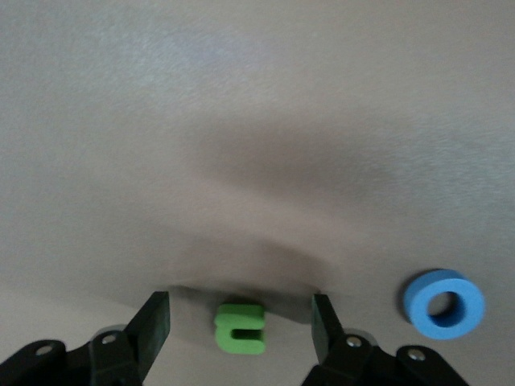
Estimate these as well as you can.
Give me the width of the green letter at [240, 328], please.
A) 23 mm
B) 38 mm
A)
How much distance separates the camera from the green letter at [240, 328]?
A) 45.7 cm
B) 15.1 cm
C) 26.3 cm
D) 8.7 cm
B)
